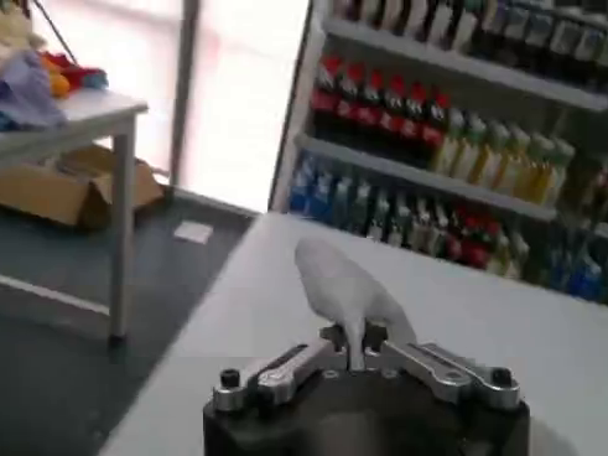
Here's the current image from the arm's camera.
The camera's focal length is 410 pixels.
- I'd like the distance from the camera to the point at column 225, row 243. [cm] A rough figure will do.
- 191 centimetres
- I want to know how far the point at column 171, row 203 is from the camera. [cm] A rough figure will do.
- 214 centimetres
- Estimate how far from the lens the point at column 297, row 274 is. [cm] A rough figure will do.
- 50 centimetres
- In this image, is the point at column 135, row 65 over 90 centimetres away from the camera?
- Yes
- How far is the point at column 580, row 187 from where the picture was taken in cm? A rough figure will do.
- 122 centimetres
